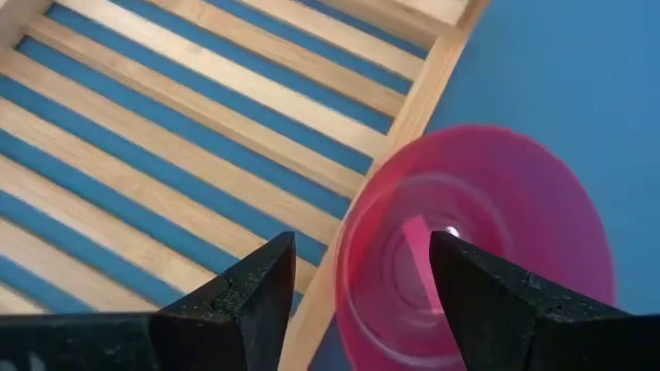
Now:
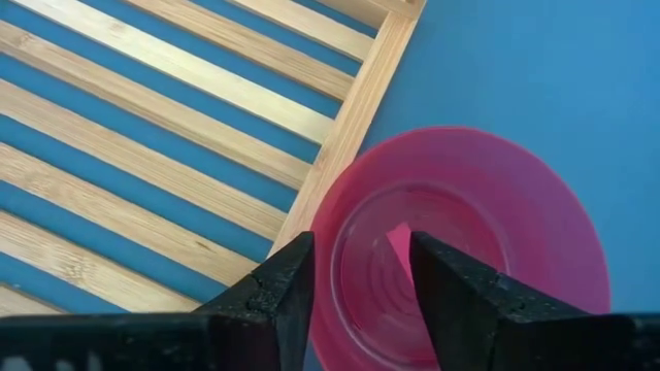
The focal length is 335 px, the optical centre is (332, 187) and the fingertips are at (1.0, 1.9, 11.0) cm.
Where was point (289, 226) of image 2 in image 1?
[339, 231]
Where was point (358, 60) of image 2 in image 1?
[409, 80]
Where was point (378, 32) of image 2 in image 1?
[429, 54]
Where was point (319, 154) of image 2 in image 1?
[371, 166]
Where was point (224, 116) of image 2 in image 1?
[285, 130]
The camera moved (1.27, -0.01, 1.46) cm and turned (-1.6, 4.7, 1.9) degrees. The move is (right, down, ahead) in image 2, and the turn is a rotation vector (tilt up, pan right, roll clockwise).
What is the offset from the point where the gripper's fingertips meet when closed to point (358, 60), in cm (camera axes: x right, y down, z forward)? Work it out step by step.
Match in image 1: (409, 80)
Lens distortion: small
Without the rotation = (409, 80) rotated by (1.6, -4.7, -1.9) degrees = (377, 69)
Shift in x = 377 − 358 = 19 px
Pixels from centre = 377 − 332 = 45 px
Depth = (focal length × move right − pixels from centre × move ahead) / shift = (335 × 1.27 − 45 × 1.46) / 19 = (425.45 − 65.7) / 19 = 359.75 / 19 = 18.9 cm
Right of the camera = (x − centre x) × depth / focal length = (358 − 332) × 18.9 / 335 = 1.5 cm
Down from the camera = (y − centre y) × depth / focal length = (60 − 187) × 18.9 / 335 = -7.2 cm
Offset = (right, down, depth) − fingertips = (1.5, -7.2, 18.9) − (1.0, 1.9, 11.0) = (0.5, -9.1, 7.9) cm
If I closed now, would that point be between the fingertips? no
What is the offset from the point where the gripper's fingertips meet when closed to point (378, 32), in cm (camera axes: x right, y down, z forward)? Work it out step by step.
Match in image 1: (429, 54)
Lens distortion: small
Without the rotation = (429, 54) rotated by (1.6, -4.7, -1.9) degrees = (396, 43)
Shift in x = 396 − 378 = 18 px
Pixels from centre = 396 − 332 = 64 px
Depth = (focal length × move right − pixels from centre × move ahead) / shift = (335 × 1.27 − 64 × 1.46) / 18 = (425.45 − 93.44) / 18 = 332.01 / 18 = 18.4 cm
Right of the camera = (x − centre x) × depth / focal length = (378 − 332) × 18.4 / 335 = 2.5 cm
Down from the camera = (y − centre y) × depth / focal length = (32 − 187) × 18.4 / 335 = -8.5 cm
Offset = (right, down, depth) − fingertips = (2.5, -8.5, 18.4) − (1.0, 1.9, 11.0) = (1.5, -10.4, 7.4) cm
If I closed now, would that point be between the fingertips? no
